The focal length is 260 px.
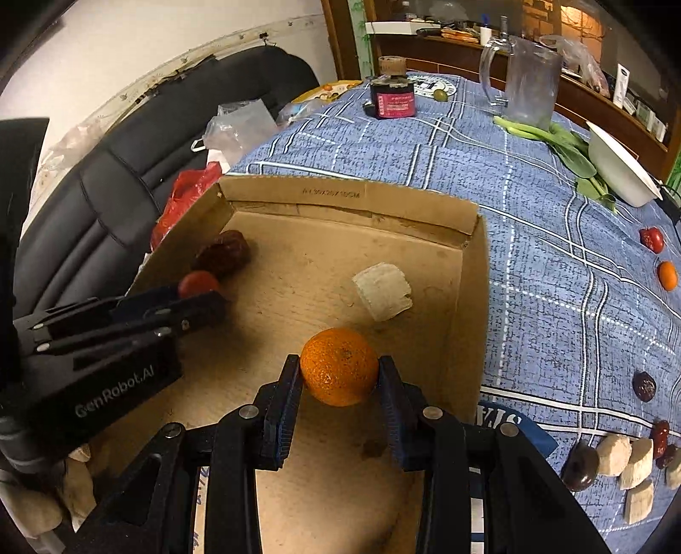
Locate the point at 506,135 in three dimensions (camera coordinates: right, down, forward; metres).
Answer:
(0.219, -0.205, 0.238)

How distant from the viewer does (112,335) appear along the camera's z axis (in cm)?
7.0

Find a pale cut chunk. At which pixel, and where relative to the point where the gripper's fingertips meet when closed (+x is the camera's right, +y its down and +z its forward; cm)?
[383,290], offset (2.2, -3.8, -0.3)

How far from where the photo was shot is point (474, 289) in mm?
125

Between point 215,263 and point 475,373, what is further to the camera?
point 215,263

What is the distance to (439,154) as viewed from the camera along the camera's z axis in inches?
7.90

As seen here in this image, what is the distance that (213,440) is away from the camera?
0.224ft

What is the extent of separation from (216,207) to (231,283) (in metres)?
0.075

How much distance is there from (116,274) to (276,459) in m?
0.969

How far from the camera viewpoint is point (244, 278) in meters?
0.172

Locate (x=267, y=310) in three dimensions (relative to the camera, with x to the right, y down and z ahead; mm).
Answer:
(-42, 10, 157)

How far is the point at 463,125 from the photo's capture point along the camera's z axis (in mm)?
251

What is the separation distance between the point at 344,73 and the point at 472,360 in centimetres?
146.1

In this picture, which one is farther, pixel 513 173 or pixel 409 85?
pixel 409 85

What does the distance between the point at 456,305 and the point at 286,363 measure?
0.331ft

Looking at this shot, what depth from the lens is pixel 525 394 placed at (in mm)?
111

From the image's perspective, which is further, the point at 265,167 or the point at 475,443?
the point at 265,167

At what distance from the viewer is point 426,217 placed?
0.151 metres
